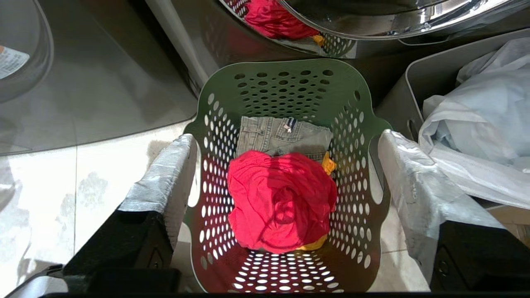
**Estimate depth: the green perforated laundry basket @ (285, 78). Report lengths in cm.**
Roughly 51.5 cm

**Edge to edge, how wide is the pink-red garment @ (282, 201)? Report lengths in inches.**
Roughly 9.1 in

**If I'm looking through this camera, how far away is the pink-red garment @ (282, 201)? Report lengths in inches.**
Roughly 21.3 in

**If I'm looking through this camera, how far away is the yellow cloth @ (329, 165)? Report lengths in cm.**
Roughly 61.8 cm

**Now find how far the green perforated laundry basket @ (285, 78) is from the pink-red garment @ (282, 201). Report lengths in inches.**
Roughly 9.5 in

